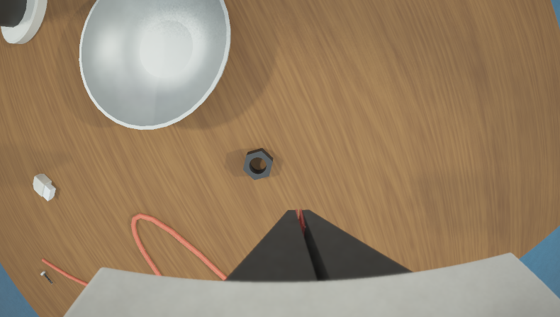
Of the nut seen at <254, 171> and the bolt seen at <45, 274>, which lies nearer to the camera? nut
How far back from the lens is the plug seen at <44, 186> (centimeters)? 26.5
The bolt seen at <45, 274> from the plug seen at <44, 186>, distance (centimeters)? 19.3
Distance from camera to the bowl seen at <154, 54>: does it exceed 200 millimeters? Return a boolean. true
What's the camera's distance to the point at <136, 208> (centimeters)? 28.6
